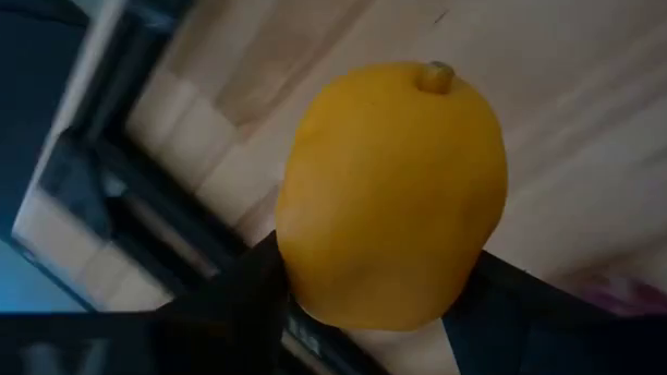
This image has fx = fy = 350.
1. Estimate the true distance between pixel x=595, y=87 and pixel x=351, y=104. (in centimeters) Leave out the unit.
13
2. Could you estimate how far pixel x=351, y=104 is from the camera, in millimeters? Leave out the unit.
67
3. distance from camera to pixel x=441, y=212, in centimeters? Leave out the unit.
6
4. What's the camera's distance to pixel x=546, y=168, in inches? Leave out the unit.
6
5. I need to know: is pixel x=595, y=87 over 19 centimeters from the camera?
nope
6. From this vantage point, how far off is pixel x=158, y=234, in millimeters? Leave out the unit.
223
